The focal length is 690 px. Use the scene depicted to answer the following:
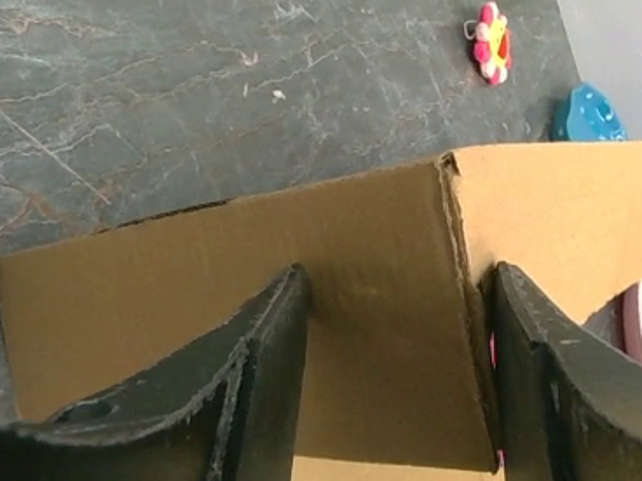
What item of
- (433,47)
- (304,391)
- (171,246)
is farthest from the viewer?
(433,47)

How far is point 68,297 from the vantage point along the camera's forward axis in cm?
21.2

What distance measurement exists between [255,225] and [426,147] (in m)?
0.330

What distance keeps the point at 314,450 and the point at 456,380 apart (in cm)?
4.2

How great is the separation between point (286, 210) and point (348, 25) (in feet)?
1.015

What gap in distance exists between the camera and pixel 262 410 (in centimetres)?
10.5

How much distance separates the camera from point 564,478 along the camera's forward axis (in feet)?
0.263

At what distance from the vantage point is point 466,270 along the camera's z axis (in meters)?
0.126

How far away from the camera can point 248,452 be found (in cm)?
9.8

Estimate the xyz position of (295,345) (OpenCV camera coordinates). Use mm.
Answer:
(-5, 20, 134)

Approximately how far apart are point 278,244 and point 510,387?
5.9cm

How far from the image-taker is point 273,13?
380 mm

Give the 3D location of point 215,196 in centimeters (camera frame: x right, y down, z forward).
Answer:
(-4.8, -2.1, 32.4)

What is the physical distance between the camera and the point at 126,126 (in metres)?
0.297

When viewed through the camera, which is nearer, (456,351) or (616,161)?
(456,351)

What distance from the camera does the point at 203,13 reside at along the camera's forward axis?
341mm

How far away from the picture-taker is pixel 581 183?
0.185 m

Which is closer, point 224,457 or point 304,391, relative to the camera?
point 224,457

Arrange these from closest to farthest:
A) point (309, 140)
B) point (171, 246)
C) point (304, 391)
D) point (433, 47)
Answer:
1. point (304, 391)
2. point (171, 246)
3. point (309, 140)
4. point (433, 47)

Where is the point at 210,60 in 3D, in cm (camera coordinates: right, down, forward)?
(-5.4, -8.9, 33.9)

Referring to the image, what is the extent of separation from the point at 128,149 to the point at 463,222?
202 millimetres

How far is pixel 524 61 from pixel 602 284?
18.98 inches

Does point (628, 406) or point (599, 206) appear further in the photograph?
point (599, 206)
